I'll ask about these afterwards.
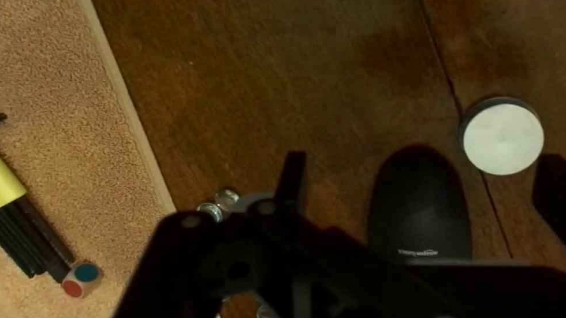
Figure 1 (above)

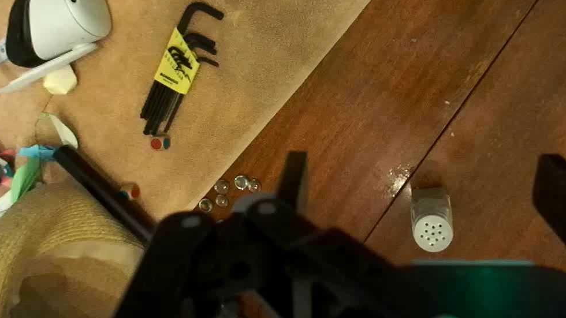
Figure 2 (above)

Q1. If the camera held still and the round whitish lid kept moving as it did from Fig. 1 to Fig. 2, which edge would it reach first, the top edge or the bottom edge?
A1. the bottom edge

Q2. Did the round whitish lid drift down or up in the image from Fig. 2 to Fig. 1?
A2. up

